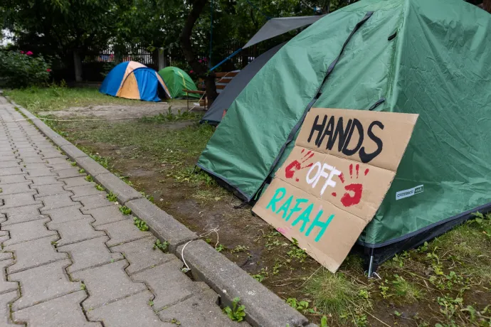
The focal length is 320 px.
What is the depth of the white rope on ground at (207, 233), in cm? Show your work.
Opposite edges: (181, 259), (219, 229)
Real size ≈ 32.8 cm
Size in pixels = √((219 − 181)² + (259 − 229)²) = 48 px
Distance from the camera = focal length × real size / size in pixels = 320 × 32.8 / 48 = 218.7 cm
